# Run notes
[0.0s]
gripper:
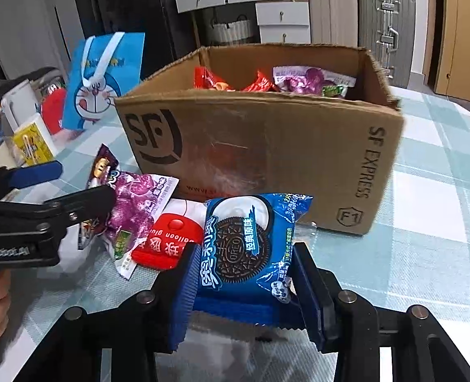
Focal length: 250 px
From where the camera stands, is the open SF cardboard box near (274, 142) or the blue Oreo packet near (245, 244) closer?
The blue Oreo packet.
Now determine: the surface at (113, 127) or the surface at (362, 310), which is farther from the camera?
The surface at (113, 127).
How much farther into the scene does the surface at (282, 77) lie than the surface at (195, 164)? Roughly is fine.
7 centimetres.
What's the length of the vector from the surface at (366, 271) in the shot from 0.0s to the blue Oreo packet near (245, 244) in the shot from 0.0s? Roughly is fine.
11 centimetres.
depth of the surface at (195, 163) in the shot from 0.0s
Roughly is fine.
20 centimetres.
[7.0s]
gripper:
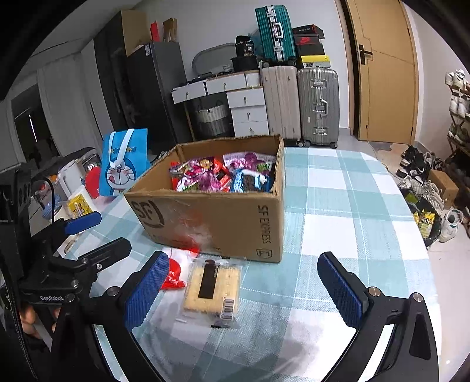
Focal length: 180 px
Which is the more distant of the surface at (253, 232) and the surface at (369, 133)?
The surface at (369, 133).
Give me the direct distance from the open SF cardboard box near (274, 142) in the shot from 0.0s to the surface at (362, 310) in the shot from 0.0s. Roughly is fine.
12 centimetres.
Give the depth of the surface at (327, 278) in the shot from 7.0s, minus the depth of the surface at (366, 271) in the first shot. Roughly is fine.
-7 centimetres.
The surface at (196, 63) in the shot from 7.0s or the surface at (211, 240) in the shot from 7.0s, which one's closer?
The surface at (211, 240) in the shot from 7.0s.
